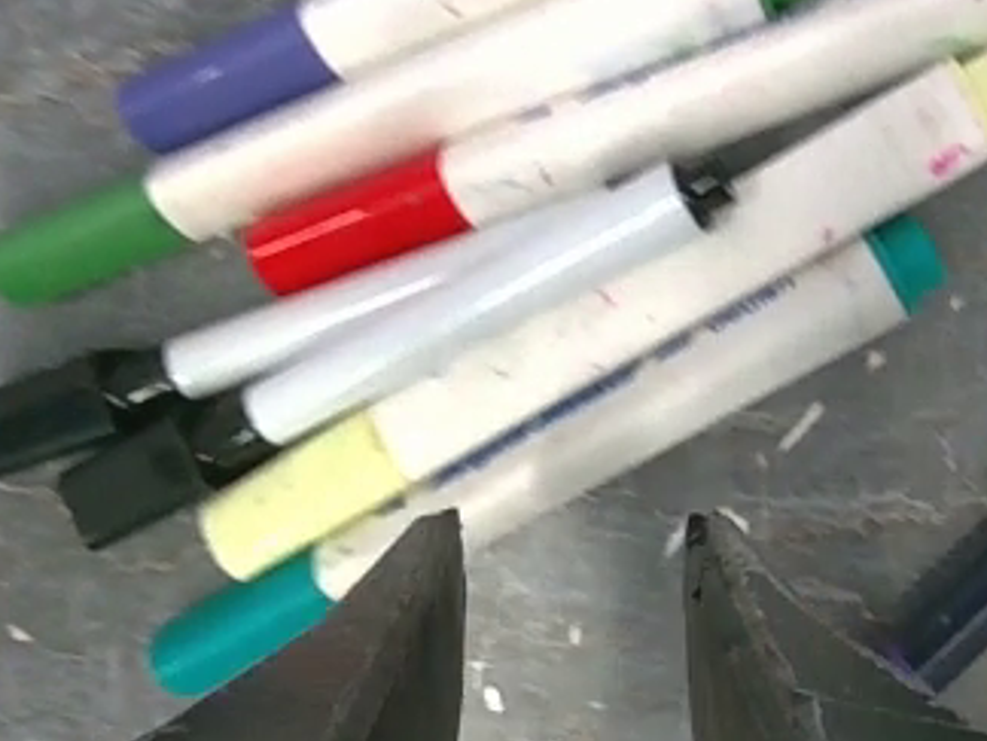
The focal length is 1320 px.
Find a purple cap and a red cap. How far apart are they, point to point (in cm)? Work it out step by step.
Purple cap: at (248, 68), depth ≈ 17.9 cm
Red cap: at (382, 218), depth ≈ 17.6 cm
Gap across the image ≈ 2.8 cm
Depth gap = 17.9 − 17.6 = 0.3 cm
Straight-line distance = √(gap across the image² + depth gap²) = √(2.8² + 0.3²) = 2.8 cm
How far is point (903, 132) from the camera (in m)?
0.16
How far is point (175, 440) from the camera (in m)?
0.18
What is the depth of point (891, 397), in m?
0.17
